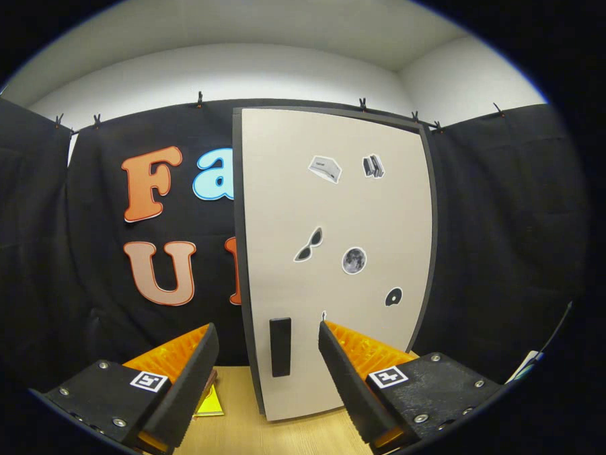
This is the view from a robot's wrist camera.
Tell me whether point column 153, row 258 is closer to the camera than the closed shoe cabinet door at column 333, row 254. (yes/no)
No
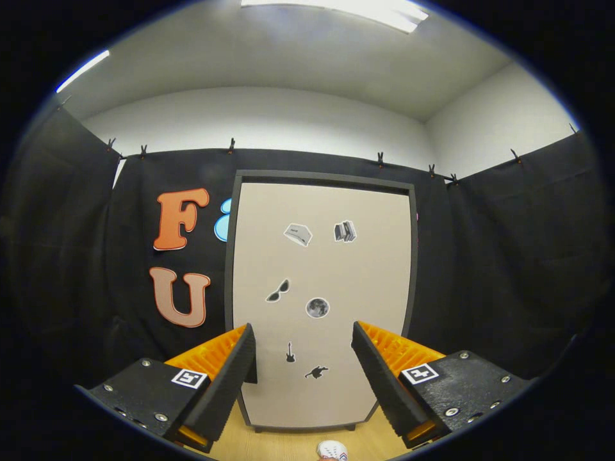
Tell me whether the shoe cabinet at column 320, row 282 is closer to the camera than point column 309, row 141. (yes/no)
Yes
